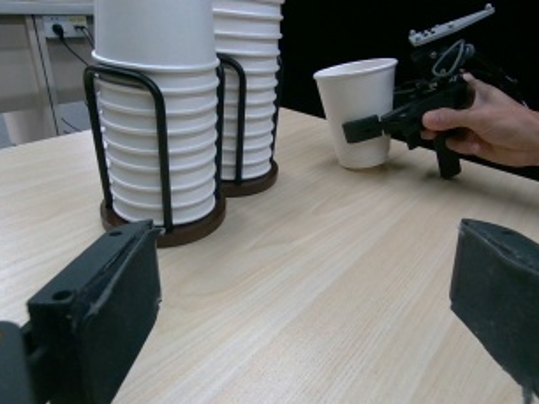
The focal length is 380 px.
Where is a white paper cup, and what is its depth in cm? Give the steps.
Position in the image: (154, 34)
Opposite edges: (95, 35), (212, 35)
Size in the image = 212 - 95 = 117 px
Real size: about 7.5 cm
Distance from the camera = focal length * real size / size in the image = 380 * 7.5 / 117 = 24.4 cm
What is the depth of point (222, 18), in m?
0.300
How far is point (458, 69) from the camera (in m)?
0.372
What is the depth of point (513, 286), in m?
0.077
